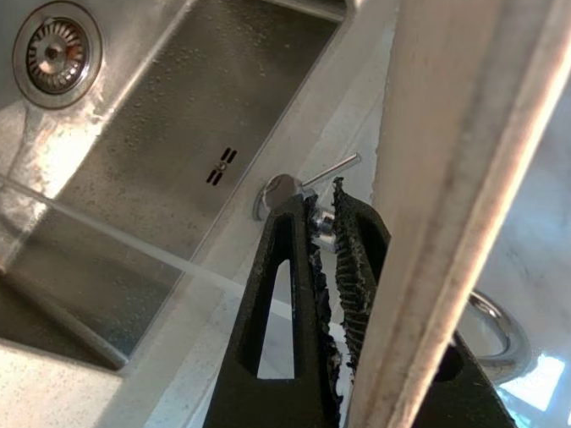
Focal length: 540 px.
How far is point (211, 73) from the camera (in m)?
0.703
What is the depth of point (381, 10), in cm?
77.8
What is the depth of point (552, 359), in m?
0.659
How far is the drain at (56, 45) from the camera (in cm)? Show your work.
Physical size ≈ 11.9 cm
Edges: (56, 1), (56, 107)
Size in the image = 107 - 1 = 106 px
Depth = focal length × physical size / size in the image = 540 × 11.9 / 106 = 60.6 cm
